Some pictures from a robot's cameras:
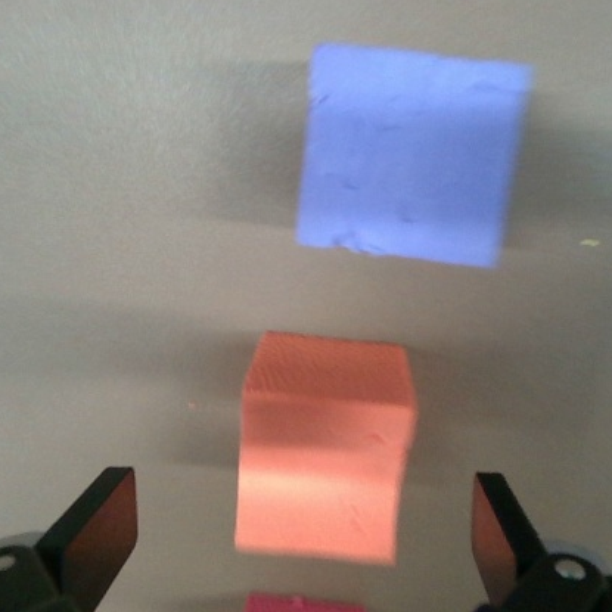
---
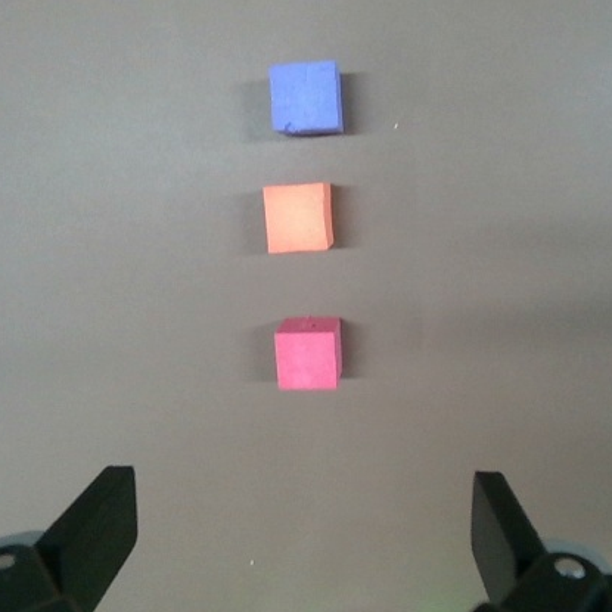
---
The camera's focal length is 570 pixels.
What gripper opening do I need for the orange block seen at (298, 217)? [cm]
6.3 cm

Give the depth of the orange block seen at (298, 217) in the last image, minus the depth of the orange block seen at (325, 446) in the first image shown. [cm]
34.6 cm

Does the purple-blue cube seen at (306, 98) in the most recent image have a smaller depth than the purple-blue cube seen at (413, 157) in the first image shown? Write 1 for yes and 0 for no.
0

